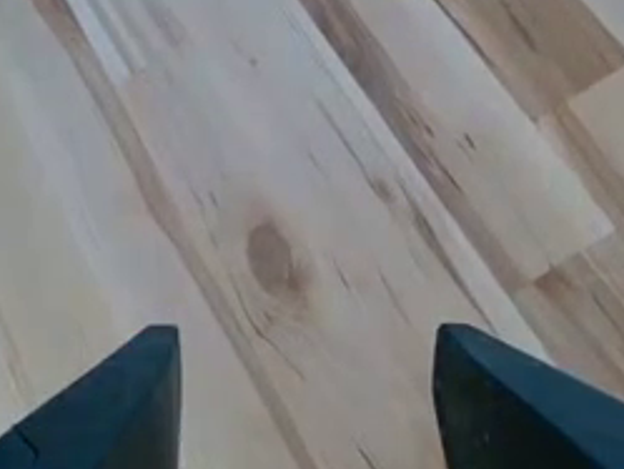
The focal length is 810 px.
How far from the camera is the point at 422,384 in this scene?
29.1cm

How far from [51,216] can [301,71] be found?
0.404ft

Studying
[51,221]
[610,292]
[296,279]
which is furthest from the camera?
[51,221]

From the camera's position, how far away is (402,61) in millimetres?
329

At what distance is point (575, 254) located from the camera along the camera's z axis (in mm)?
293

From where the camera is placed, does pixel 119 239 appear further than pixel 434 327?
Yes

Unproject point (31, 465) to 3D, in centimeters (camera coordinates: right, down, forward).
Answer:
(-2.3, 1.9, 6.5)

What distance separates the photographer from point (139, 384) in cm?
8.3

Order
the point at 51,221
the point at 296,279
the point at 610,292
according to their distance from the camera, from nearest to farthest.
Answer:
the point at 610,292, the point at 296,279, the point at 51,221

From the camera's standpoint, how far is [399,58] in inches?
12.94

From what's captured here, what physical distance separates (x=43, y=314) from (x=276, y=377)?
0.10 m

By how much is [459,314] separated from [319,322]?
0.166 ft

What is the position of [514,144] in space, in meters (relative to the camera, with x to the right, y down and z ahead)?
(0.075, -0.034, 0.309)

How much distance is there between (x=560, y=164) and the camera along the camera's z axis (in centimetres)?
30.4

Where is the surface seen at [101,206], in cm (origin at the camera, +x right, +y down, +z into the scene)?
(-8.9, -1.2, 33.7)

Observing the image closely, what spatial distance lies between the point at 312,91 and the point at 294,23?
3.4cm

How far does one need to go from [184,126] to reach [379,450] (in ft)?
0.50

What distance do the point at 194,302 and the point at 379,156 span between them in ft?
0.30

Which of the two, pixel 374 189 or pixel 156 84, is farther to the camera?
pixel 156 84

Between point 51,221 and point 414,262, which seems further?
point 51,221

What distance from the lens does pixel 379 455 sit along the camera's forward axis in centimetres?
28.7

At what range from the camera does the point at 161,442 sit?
0.09 m

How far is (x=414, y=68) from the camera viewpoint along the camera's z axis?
1.071ft
